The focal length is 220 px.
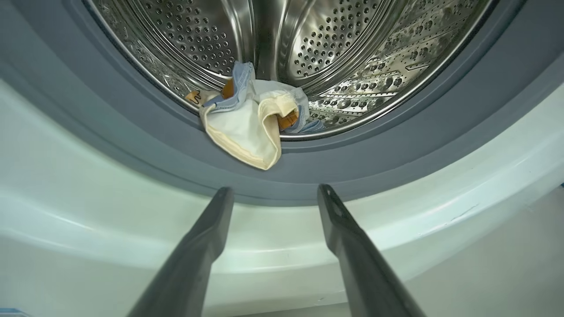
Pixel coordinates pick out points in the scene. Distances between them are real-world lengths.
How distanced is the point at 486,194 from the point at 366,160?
0.12 meters

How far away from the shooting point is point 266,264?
0.664 ft

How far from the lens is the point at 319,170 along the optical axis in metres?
0.19

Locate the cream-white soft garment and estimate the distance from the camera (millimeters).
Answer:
(247, 132), 186 millimeters

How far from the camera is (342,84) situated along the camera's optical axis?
0.45 m

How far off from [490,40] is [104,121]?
27.3 centimetres

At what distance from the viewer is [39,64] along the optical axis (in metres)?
0.08

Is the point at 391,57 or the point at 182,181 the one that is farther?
the point at 391,57

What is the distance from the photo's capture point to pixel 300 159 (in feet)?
0.65

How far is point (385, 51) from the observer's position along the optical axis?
398 mm

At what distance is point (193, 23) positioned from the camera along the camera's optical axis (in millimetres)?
397

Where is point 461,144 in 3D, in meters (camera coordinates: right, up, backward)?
(0.134, 0.006, -0.158)

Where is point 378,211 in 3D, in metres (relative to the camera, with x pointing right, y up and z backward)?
(0.088, -0.054, -0.195)

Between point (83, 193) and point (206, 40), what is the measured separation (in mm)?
381

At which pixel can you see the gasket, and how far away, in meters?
[396,149], 0.185 meters

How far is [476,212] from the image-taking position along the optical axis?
0.651 feet

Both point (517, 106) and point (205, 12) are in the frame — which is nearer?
point (517, 106)

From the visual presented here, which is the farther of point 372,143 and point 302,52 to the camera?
point 302,52

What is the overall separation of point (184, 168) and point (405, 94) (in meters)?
0.22
